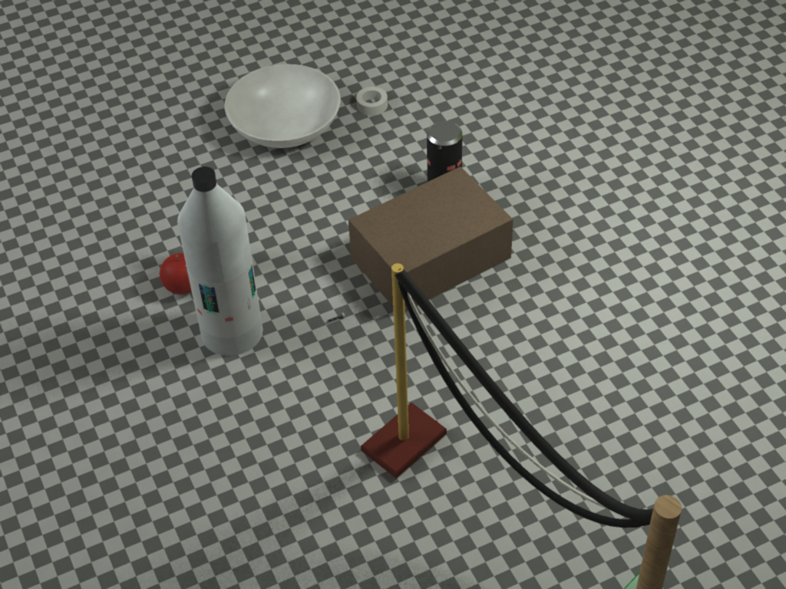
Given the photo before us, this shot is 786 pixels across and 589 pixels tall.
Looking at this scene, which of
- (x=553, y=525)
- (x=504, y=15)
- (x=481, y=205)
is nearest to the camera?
(x=553, y=525)

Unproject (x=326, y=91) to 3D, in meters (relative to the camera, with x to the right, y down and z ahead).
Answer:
(-0.109, -0.333, 2.240)

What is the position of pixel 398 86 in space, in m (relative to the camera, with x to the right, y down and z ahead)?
(0.010, -0.350, 2.294)

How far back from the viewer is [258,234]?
2077mm

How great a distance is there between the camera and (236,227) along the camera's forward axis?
5.764 feet

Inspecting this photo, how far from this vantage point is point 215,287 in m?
1.813

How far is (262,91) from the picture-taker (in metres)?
2.261

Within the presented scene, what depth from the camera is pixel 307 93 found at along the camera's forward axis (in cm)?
226.1

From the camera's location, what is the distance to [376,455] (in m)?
1.787

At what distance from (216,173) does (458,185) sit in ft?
1.337

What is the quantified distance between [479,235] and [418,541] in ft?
1.533

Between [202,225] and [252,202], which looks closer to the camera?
[202,225]

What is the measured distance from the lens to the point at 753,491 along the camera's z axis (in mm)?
1752

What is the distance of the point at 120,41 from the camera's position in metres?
2.393

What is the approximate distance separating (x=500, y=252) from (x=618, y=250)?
18.1 cm

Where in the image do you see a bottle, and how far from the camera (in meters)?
(219, 267), 1.784 meters

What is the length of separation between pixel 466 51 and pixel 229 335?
2.465 ft

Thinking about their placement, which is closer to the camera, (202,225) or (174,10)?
(202,225)
